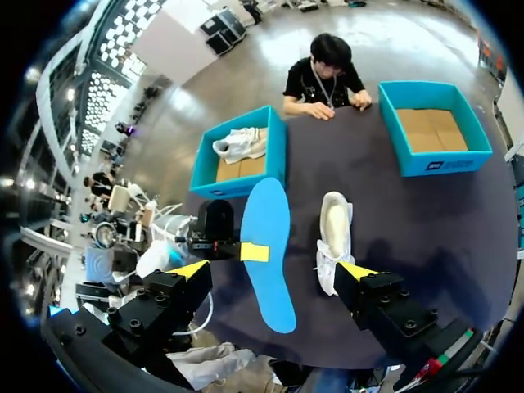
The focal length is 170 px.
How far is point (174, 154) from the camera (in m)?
2.82
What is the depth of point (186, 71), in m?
3.86
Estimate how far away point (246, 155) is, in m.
0.70
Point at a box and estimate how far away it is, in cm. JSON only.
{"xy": [397, 94], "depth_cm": 40.6}
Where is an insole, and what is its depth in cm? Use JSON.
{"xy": [266, 220], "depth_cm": 25.4}
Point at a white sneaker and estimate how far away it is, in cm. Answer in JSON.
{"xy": [333, 247], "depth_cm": 42.0}
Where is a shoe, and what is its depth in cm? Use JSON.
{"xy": [242, 143], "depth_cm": 64.1}
